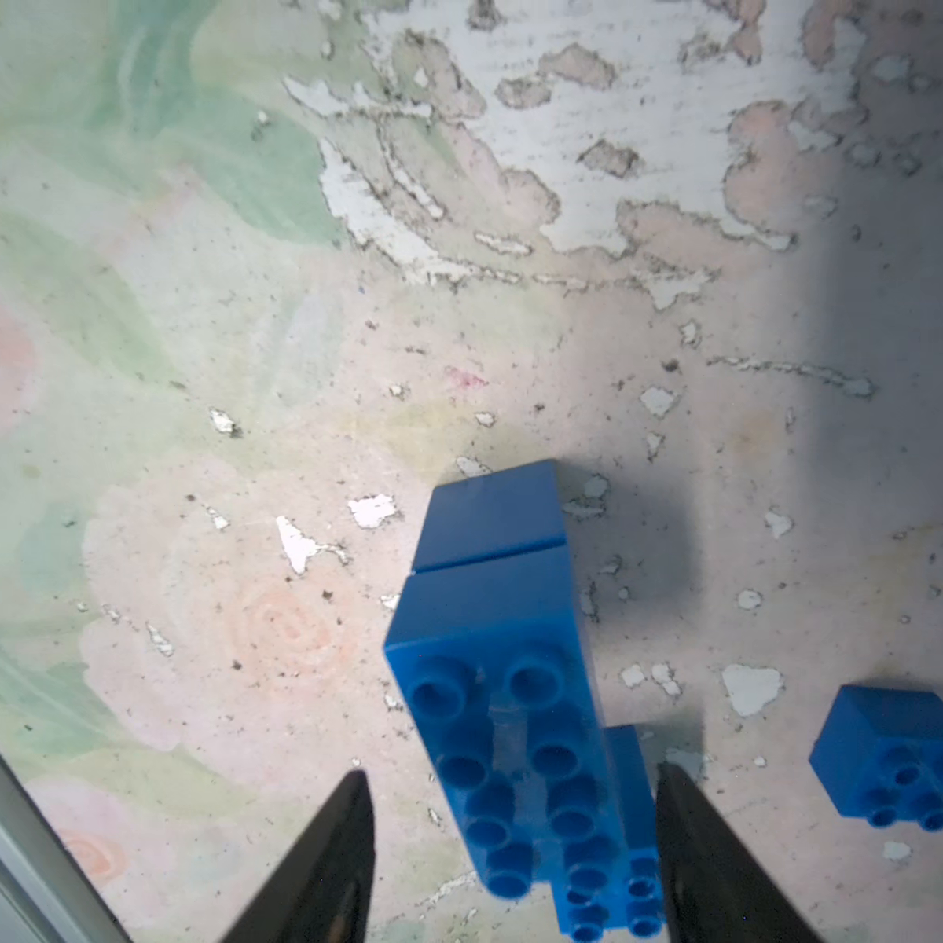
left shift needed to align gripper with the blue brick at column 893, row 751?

no

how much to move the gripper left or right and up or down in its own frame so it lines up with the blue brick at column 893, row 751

right 0.109 meters, then down 0.040 meters

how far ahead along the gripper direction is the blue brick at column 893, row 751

roughly 0.040 meters

